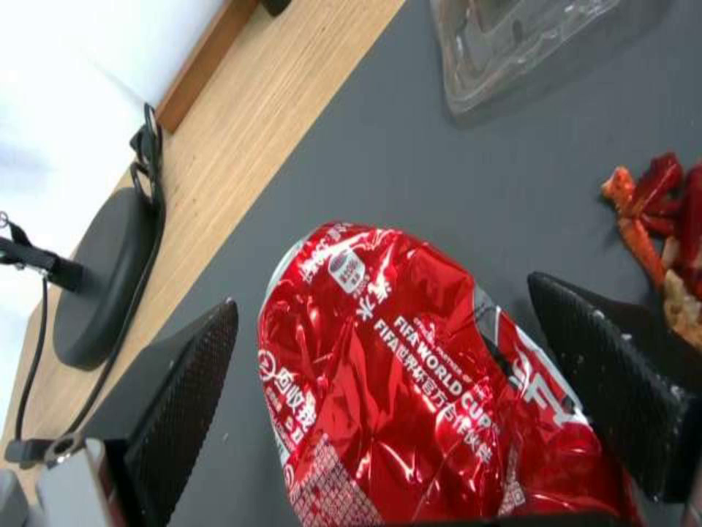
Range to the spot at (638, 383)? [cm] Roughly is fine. 8 centimetres
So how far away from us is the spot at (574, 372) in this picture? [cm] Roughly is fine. 10 centimetres
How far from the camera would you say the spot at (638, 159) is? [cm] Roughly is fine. 13 centimetres
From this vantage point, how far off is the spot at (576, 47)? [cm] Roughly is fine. 16 centimetres
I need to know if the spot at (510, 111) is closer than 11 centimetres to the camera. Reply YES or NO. NO
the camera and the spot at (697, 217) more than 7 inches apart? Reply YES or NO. NO
